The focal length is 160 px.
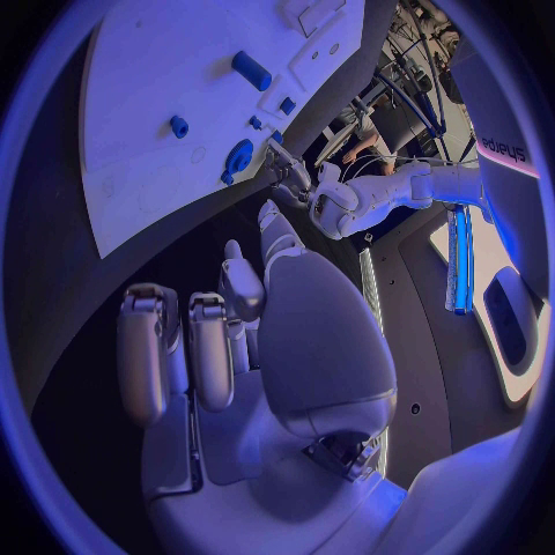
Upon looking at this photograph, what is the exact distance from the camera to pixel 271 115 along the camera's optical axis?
22.0 centimetres

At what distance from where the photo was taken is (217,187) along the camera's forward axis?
0.289 m

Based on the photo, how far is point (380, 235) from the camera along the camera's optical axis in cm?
235.0

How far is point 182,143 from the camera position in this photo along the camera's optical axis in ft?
0.432

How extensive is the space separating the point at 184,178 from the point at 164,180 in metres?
0.036

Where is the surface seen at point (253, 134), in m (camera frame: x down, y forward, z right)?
(-0.206, 0.238, -0.034)

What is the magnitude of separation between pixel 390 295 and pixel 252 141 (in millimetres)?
2048

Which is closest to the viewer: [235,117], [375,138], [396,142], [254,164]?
[235,117]

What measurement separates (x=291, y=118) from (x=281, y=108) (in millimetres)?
99

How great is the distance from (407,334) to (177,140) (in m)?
1.865

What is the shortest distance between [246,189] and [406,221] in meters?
2.888

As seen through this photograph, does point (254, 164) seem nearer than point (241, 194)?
Yes

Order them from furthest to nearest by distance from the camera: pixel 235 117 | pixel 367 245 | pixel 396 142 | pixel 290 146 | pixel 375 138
pixel 367 245 → pixel 375 138 → pixel 396 142 → pixel 290 146 → pixel 235 117

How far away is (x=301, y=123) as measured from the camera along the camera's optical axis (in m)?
0.348

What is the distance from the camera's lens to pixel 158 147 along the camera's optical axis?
0.108 m

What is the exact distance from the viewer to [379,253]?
7.139 ft

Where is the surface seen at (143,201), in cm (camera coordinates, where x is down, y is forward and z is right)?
(-7.2, 14.2, -15.5)

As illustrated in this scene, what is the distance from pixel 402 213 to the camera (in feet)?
6.803

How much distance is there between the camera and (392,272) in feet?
5.783

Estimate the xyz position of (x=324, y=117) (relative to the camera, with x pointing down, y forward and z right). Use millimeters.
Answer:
(-455, 428, 184)

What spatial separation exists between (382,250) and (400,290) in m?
0.857

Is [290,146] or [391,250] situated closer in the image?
[290,146]

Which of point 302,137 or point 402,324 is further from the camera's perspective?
point 402,324
